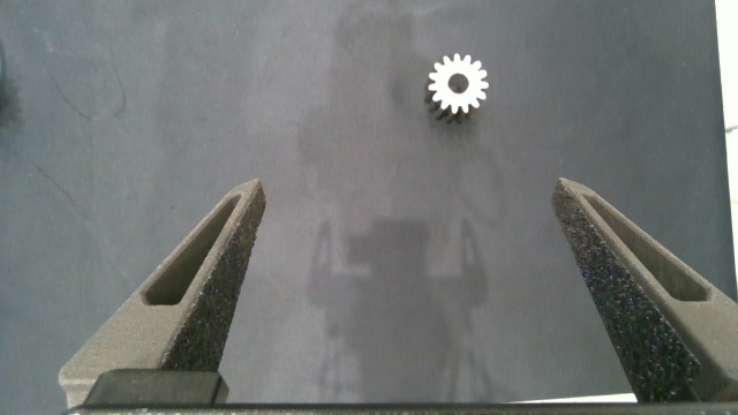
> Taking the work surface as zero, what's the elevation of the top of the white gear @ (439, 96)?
Its top is 2.6 cm up.
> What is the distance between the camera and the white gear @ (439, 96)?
Approximately 25.8 cm.
